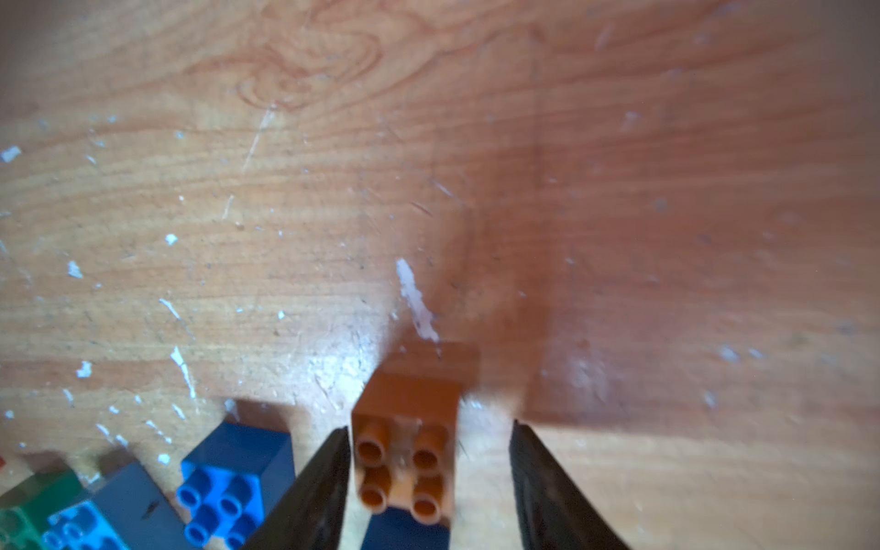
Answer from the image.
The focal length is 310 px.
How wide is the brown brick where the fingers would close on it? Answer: A gripper closing on the brown brick needs an opening of about 0.029m.
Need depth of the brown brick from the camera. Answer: The image puts the brown brick at a depth of 0.090m.
